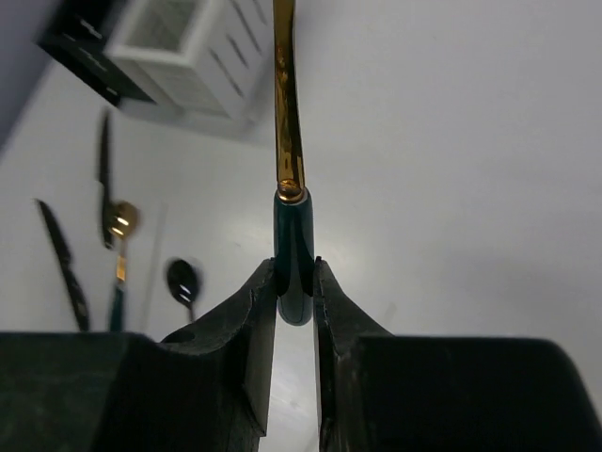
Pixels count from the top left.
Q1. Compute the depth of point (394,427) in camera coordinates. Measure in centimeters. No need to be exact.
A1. The depth is 3cm.

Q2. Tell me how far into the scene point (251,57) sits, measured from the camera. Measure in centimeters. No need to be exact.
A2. 45cm.

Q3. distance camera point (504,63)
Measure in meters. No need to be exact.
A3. About 0.40m.

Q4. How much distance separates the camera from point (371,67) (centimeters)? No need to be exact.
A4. Roughly 44cm from the viewpoint.

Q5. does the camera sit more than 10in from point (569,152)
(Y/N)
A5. Y

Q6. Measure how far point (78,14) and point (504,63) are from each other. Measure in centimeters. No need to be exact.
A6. I'd say 50cm.

